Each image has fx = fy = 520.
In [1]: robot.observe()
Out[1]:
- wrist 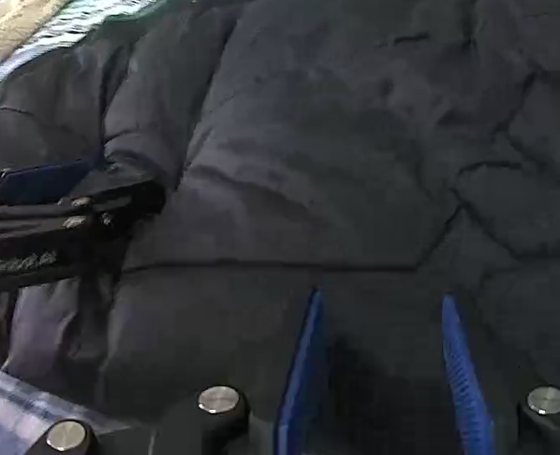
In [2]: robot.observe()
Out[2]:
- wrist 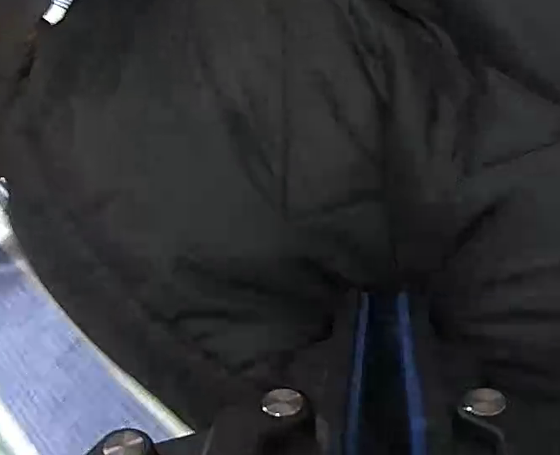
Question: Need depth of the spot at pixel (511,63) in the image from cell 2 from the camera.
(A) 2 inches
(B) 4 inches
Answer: B

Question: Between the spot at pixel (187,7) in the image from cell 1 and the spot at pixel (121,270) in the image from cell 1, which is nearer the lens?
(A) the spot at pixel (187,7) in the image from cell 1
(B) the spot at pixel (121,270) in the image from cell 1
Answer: B

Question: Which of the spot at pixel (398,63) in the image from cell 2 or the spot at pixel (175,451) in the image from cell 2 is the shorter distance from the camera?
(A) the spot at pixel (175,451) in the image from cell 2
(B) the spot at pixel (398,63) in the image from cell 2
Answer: A

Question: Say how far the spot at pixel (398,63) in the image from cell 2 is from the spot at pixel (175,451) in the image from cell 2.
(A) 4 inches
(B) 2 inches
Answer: A

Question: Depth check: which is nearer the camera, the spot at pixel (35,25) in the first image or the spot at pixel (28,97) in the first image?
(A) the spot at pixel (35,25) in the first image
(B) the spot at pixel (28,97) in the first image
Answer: B

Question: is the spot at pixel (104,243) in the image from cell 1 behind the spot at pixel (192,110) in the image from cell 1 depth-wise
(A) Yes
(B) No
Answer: B

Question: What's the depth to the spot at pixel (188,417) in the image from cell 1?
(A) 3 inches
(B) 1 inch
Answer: A

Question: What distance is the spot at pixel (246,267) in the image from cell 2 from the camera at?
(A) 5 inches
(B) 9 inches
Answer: A

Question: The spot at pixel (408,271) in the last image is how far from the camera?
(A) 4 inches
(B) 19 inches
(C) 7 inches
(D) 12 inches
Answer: A

